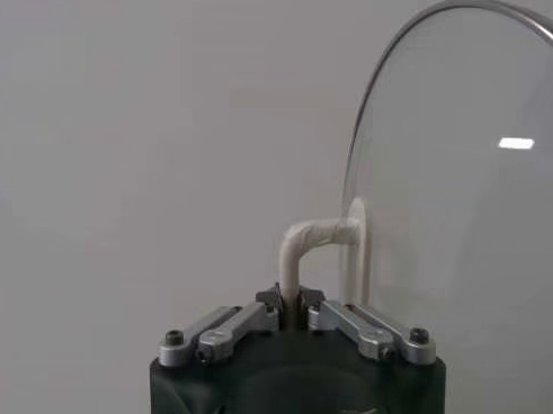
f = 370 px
Distance of the spot at (x=42, y=98) from the lens? Approx. 23.7 inches
What's the distance from my viewpoint to the spot at (x=261, y=231)? Approx. 21.1 inches
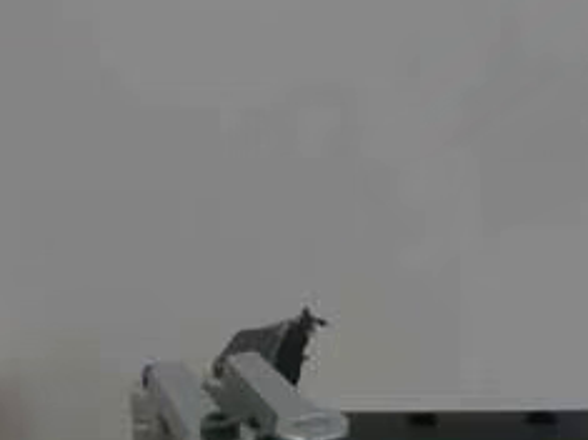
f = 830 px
Distance of the spot at (x=18, y=8) from the lens? Approx. 29.0 inches
What's the distance from my viewpoint to the spot at (x=571, y=281)? Approx. 25.9 inches
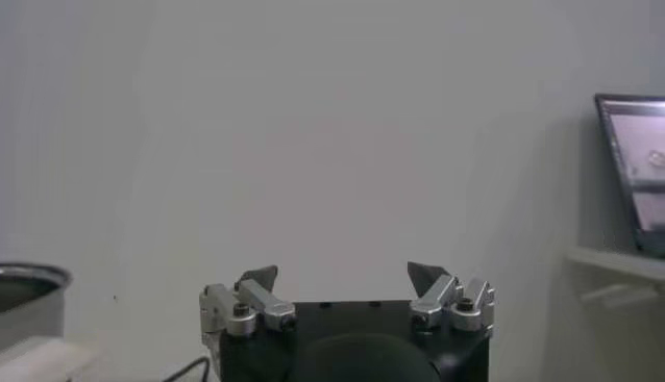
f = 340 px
Distance of the spot at (x=18, y=154) from the lens? Approx. 19.8 inches
What's the distance from my viewpoint to the spot at (x=320, y=119)? Approx. 22.0 inches
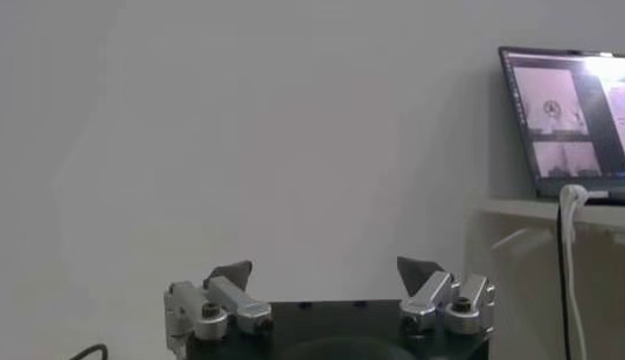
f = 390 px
Distance of the spot at (x=151, y=185) from the lens? Approx. 21.5 inches
What's the distance from my viewpoint to the spot at (x=549, y=227)? Approx. 20.6 inches
